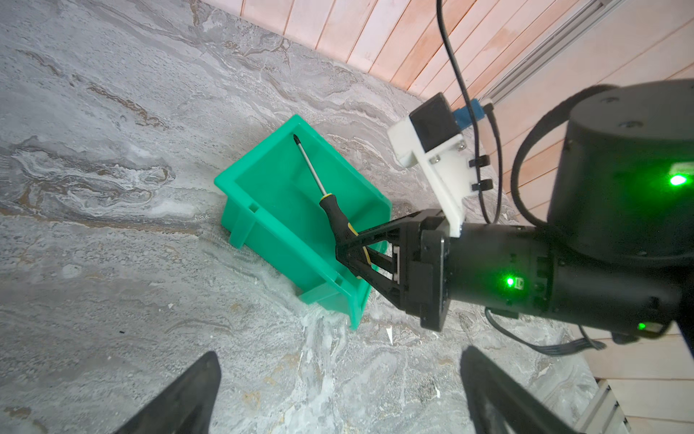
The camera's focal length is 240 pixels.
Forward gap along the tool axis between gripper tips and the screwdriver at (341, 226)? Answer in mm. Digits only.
130
